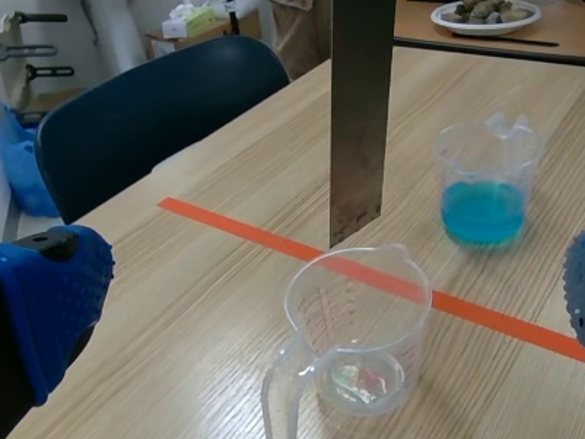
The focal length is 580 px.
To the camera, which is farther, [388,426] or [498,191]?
[498,191]

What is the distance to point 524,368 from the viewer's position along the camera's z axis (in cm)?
40.4

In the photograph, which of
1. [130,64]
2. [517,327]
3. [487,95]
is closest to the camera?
[517,327]

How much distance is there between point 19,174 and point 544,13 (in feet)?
5.653

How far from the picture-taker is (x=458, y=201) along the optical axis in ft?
1.662

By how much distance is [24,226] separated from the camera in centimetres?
201.2

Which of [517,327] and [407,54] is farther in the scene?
[407,54]

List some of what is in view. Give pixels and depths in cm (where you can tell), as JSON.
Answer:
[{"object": "strip", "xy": [361, 101], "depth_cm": 26.1}, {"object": "clear beaker", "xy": [361, 333]}]

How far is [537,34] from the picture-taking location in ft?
3.042

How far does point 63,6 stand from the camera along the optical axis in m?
2.583

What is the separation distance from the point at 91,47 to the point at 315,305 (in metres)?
2.601

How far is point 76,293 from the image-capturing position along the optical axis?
0.099 meters

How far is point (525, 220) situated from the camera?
0.543 metres

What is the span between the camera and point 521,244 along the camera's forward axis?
51.6cm

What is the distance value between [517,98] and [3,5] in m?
2.456

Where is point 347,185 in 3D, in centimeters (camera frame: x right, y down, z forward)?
(2.8, -1.7, 29.2)

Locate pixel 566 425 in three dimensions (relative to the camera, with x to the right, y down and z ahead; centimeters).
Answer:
(17.6, 13.2, 36.4)

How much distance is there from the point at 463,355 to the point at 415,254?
12.5cm
